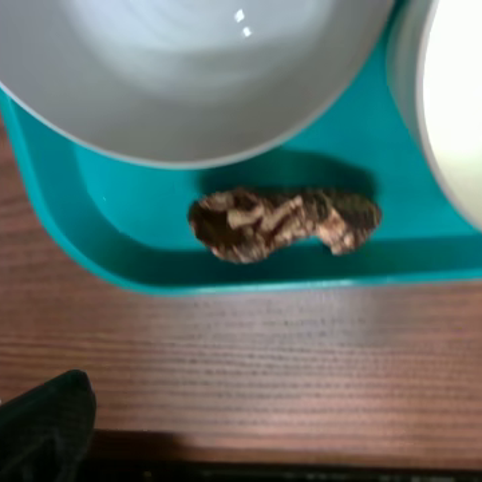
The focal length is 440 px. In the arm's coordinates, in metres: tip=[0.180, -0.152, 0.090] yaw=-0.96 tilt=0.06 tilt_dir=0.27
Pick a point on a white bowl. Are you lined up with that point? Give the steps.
White bowl: pixel (177, 82)
Going straight down, the gripper lands at: (296, 233)
Gap right in the image ≈ -0.043 m
Gap up in the image ≈ 0.061 m
Image right, in the arm's axes = (cos(yaw), sin(yaw)) = (cos(-0.96), sin(-0.96)) = (0.574, -0.819)
Image up, in the arm's axes = (-sin(yaw), cos(yaw)) = (0.819, 0.574)
Move = gap right · image right + gap up · image up = -0.043 · (0.574, -0.819) + 0.061 · (0.819, 0.574) = (0.025, 0.070) m
Goal = tip + move = (0.180, -0.152) + (0.025, 0.070) = (0.205, -0.082) m
Length of the move = √(0.025² + 0.070²) = 0.074 m
Lined up (within 0.02 m)? 0.074 ≥ 0.02, so no
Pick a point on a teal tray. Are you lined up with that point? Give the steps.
Teal tray: pixel (111, 202)
Going straight down, the gripper lands at: (296, 233)
Gap right in the image ≈ -0.076 m
Gap up in the image ≈ 0.013 m
Image right, in the arm's axes = (cos(yaw), sin(yaw)) = (cos(-0.96), sin(-0.96)) = (0.574, -0.819)
Image up, in the arm's axes = (-sin(yaw), cos(yaw)) = (0.819, 0.574)
Move = gap right · image right + gap up · image up = -0.076 · (0.574, -0.819) + 0.013 · (0.819, 0.574) = (-0.033, 0.070) m
Goal = tip + move = (0.180, -0.152) + (-0.033, 0.070) = (0.147, -0.082) m
Length of the move = √((-0.033)² + 0.070²) = 0.077 m
Lined up (within 0.02 m)? 0.077 ≥ 0.02, so no
